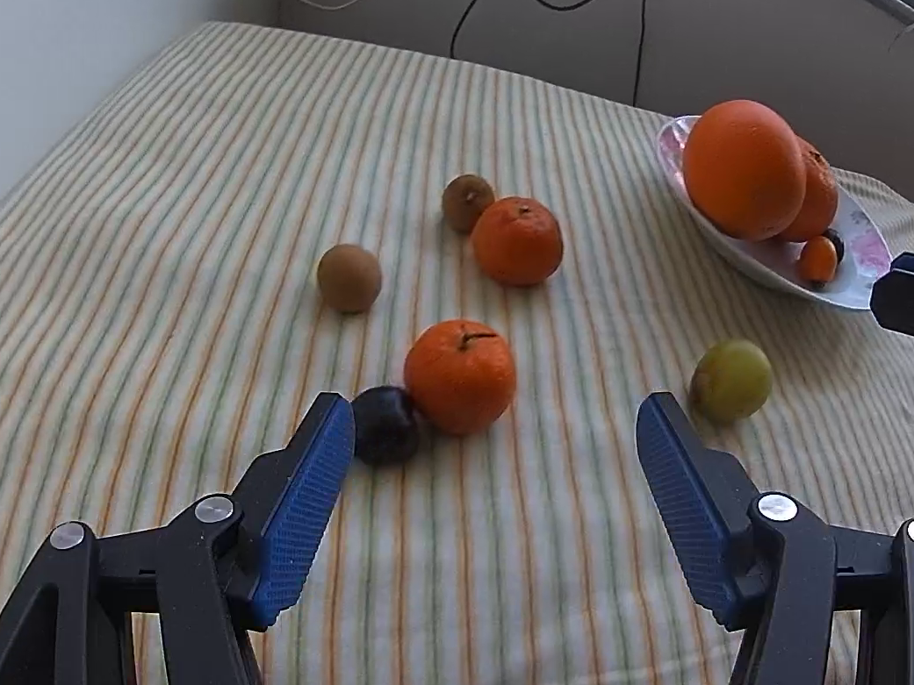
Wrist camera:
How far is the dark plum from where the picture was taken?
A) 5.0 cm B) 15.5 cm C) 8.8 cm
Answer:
B
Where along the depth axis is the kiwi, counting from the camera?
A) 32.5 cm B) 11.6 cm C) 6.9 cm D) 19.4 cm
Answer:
D
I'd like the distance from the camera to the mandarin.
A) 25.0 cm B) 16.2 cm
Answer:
B
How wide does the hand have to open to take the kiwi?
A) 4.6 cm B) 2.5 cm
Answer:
B
